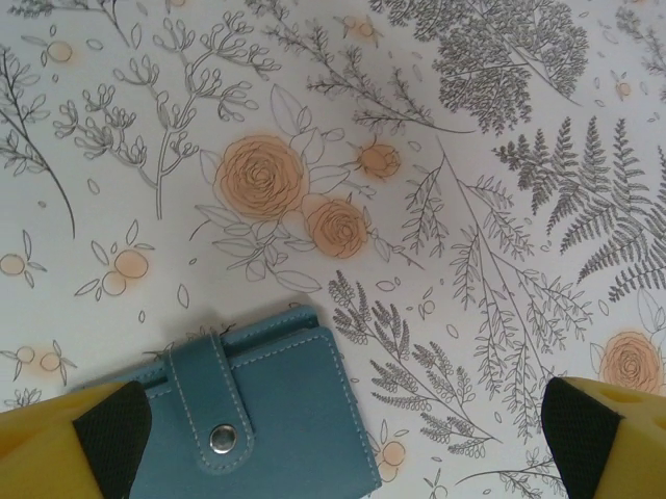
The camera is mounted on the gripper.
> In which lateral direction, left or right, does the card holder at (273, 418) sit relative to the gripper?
Left
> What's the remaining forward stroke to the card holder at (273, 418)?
0.045 metres
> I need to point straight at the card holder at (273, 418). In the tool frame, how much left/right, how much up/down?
Left 0.027 metres, then down 0.058 metres
